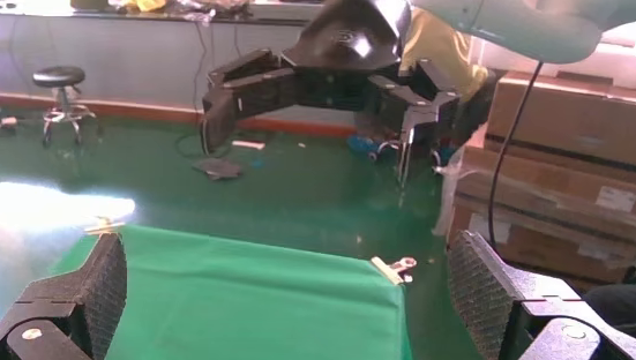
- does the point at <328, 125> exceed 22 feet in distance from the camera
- No
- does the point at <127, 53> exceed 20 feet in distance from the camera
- No
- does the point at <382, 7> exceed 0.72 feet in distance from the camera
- Yes
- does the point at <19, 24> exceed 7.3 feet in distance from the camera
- Yes
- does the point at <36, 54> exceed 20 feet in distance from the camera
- No
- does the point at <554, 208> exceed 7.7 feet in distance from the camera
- No
